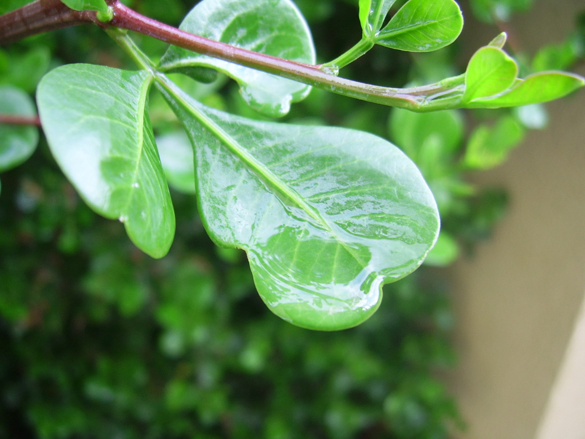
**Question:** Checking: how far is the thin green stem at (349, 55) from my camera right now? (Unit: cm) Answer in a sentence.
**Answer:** In this image, the depth of the thin green stem at (349, 55) is roughly 7.4 cm.

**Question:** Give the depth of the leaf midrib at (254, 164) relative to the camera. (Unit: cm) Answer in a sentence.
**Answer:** From where the picture was taken, the leaf midrib at (254, 164) is about 8.0 cm away.

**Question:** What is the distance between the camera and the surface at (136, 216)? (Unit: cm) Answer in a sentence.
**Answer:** Judging by eye, the surface at (136, 216) is 6.4 cm from the camera.

